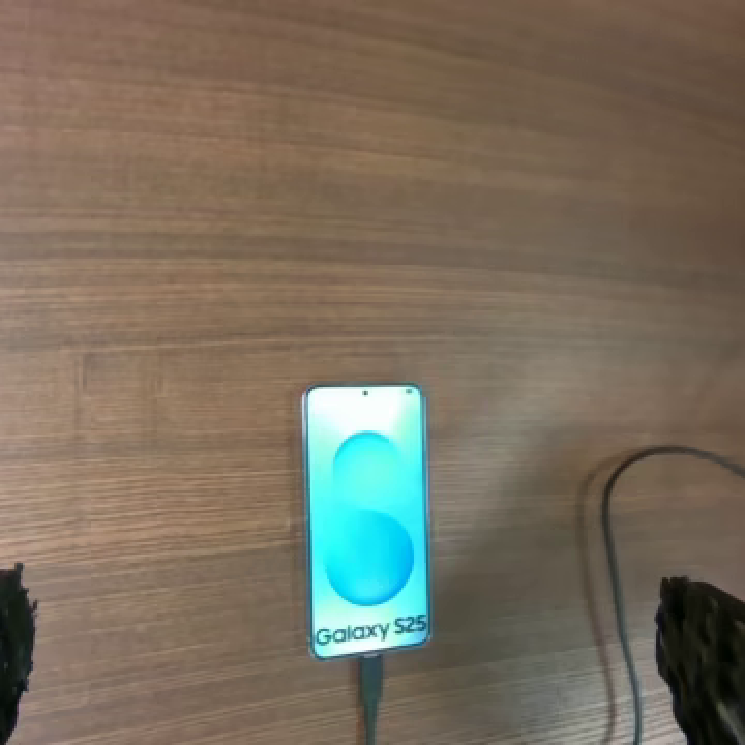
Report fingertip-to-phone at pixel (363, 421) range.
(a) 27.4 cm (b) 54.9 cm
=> (a) 27.4 cm
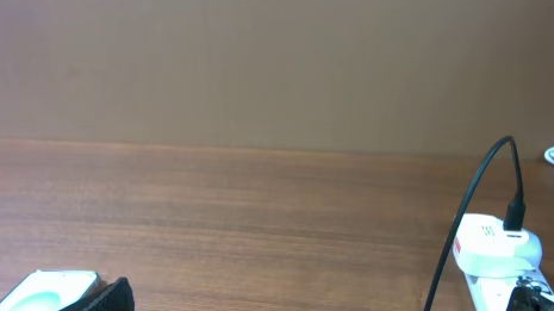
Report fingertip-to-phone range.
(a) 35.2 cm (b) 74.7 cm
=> (a) 35.2 cm
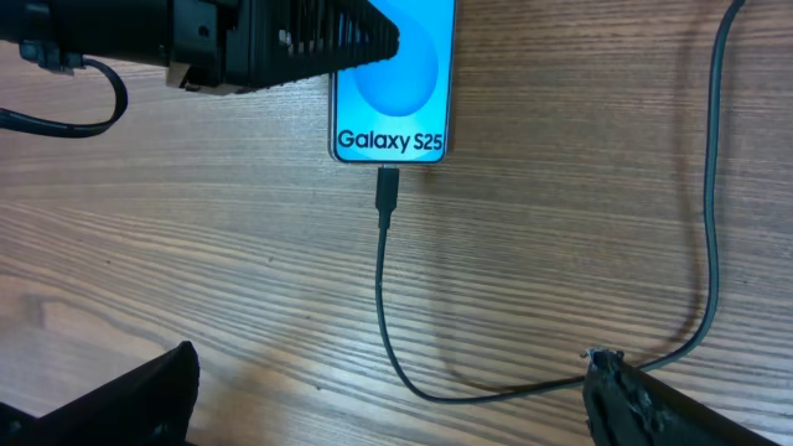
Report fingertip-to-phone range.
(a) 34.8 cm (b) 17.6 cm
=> (b) 17.6 cm
